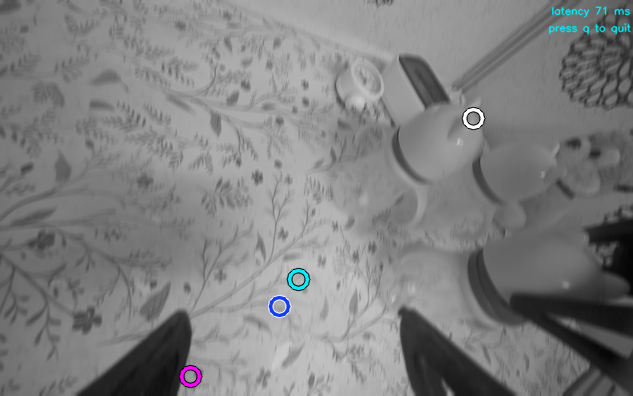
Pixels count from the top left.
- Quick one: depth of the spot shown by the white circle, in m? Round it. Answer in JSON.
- {"value_m": 0.19}
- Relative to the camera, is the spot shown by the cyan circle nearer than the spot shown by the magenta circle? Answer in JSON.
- {"value": false}
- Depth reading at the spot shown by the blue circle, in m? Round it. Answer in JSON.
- {"value_m": 0.24}
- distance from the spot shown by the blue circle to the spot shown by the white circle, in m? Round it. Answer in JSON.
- {"value_m": 0.25}
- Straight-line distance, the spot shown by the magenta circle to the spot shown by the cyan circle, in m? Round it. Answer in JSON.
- {"value_m": 0.13}
